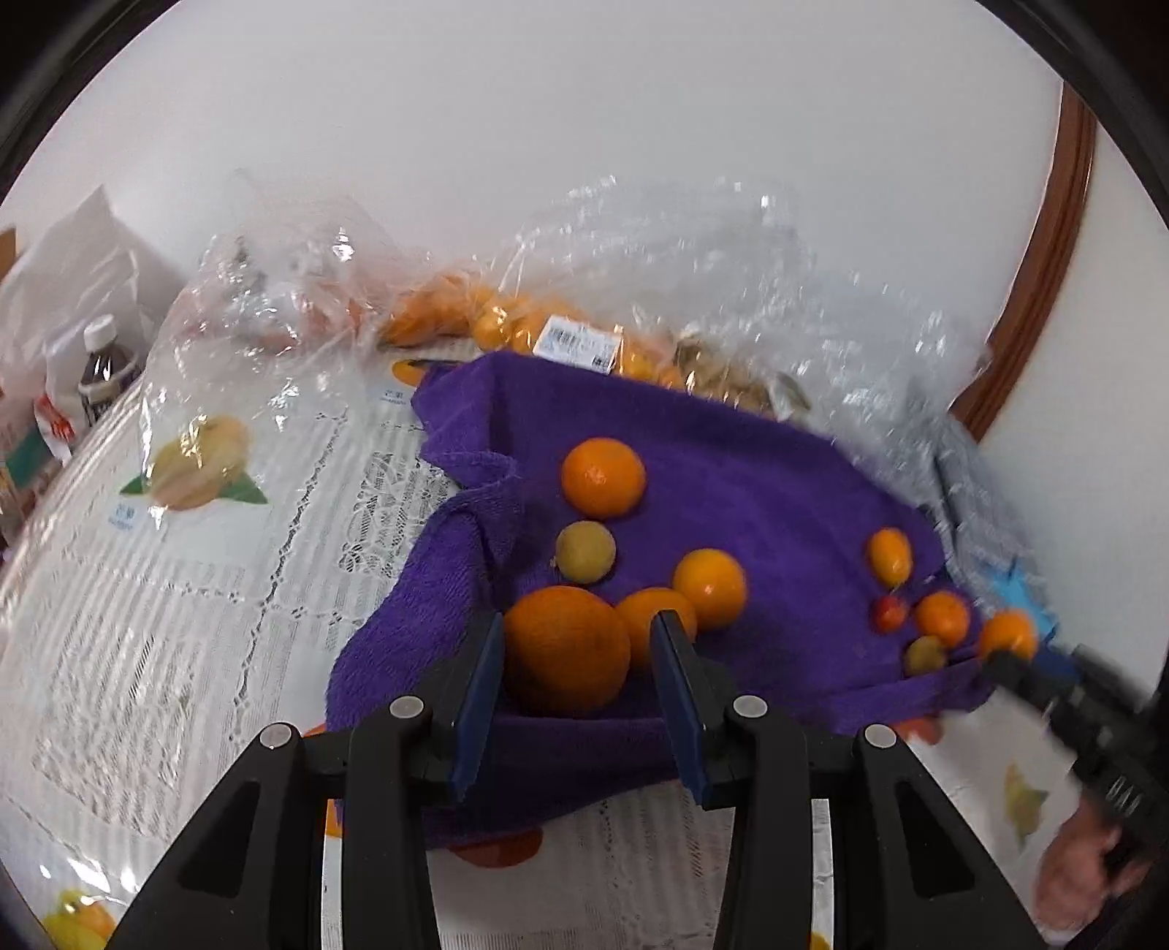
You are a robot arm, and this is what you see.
A hand reaching in from which edge of the photo is more likely to knock the purple towel at (768, 492), right or left?
right

If the gripper is at the image centre, which way, left or right, must it move in the image to reach the purple towel at (768, 492)?
right

